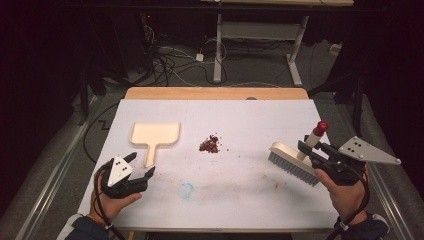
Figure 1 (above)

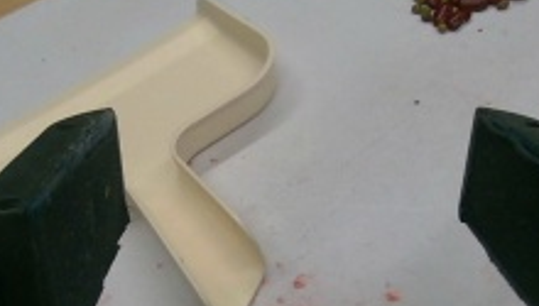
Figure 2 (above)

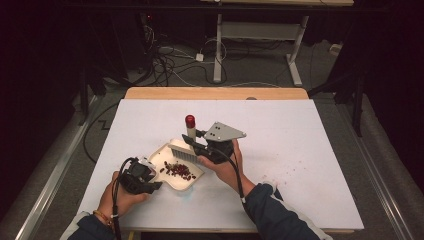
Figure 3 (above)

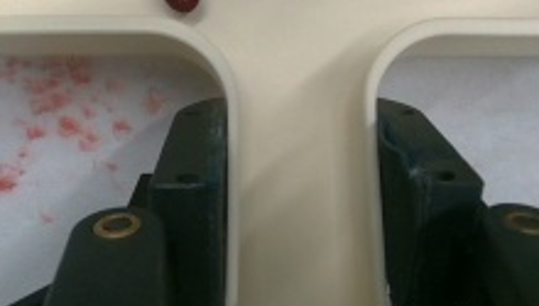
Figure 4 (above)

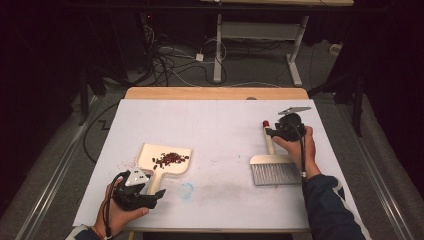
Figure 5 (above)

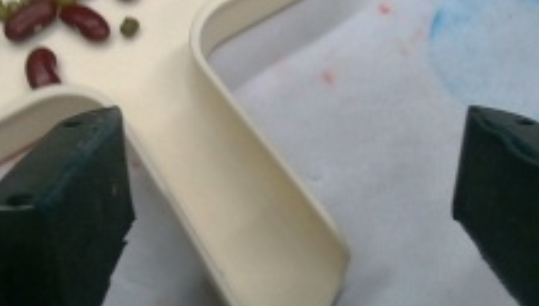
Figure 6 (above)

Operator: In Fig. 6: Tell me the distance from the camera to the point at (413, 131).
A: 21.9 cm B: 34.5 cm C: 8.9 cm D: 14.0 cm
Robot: D
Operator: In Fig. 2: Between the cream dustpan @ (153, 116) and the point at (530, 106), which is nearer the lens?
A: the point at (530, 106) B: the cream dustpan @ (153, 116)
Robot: A
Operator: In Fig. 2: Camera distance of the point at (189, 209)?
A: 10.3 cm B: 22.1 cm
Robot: B
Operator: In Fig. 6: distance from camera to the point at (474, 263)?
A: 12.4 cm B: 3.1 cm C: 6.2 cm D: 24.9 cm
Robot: A
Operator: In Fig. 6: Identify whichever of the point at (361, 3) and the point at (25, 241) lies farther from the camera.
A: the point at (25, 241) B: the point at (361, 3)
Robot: B
